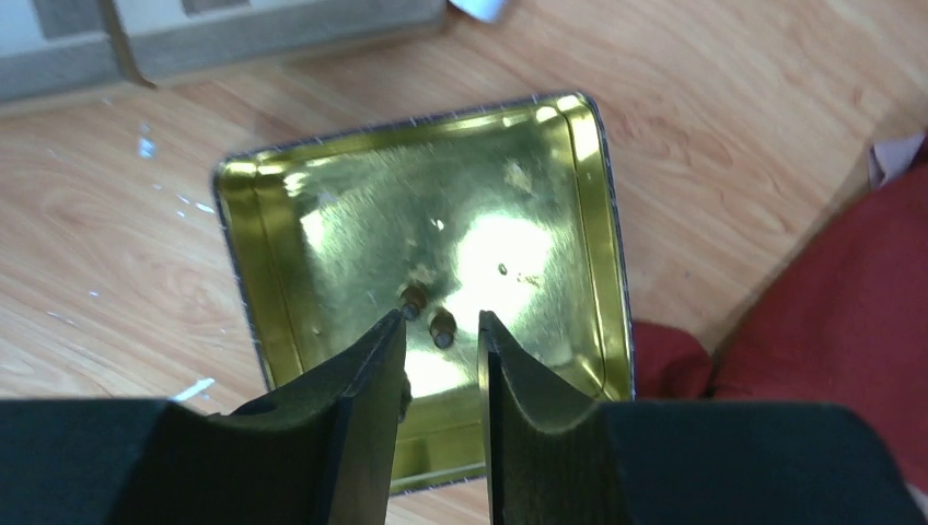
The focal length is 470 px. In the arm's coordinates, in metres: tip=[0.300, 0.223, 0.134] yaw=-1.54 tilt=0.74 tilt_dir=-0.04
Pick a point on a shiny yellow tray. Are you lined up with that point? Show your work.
Shiny yellow tray: pixel (452, 205)
Going straight down, the gripper lands at: (436, 269)
Offset right in the image ≈ 0.009 m
Offset up in the image ≈ 0.035 m
Image right, in the arm's axes = (cos(yaw), sin(yaw)) = (cos(-1.54), sin(-1.54)) = (0.031, -1.000)
Image up, in the arm's axes = (-sin(yaw), cos(yaw)) = (1.000, 0.031)
Move = offset right * image right + offset up * image up = 0.009 * (0.031, -1.000) + 0.035 * (1.000, 0.031) = (0.035, -0.008) m
Goal = tip + move = (0.300, 0.223) + (0.035, -0.008) = (0.335, 0.215) m
Distance to move = sqrt(0.035^2 + (-0.008)^2) = 0.036 m
Lined up (within 0.02 m)? 0.036 >= 0.02, so no
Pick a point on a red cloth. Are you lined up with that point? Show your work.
Red cloth: pixel (830, 343)
Going straight down, the gripper lands at: (436, 269)
Offset right in the image ≈ 0.198 m
Offset up in the image ≈ -0.033 m
Image right, in the arm's axes = (cos(yaw), sin(yaw)) = (cos(-1.54), sin(-1.54)) = (0.031, -1.000)
Image up, in the arm's axes = (-sin(yaw), cos(yaw)) = (1.000, 0.031)
Move = offset right * image right + offset up * image up = 0.198 * (0.031, -1.000) + (-0.033) * (1.000, 0.031) = (-0.027, -0.199) m
Goal = tip + move = (0.300, 0.223) + (-0.027, -0.199) = (0.273, 0.024) m
Distance to move = sqrt((-0.027)^2 + (-0.199)^2) = 0.201 m
Lined up (within 0.02 m)? 0.201 >= 0.02, so no
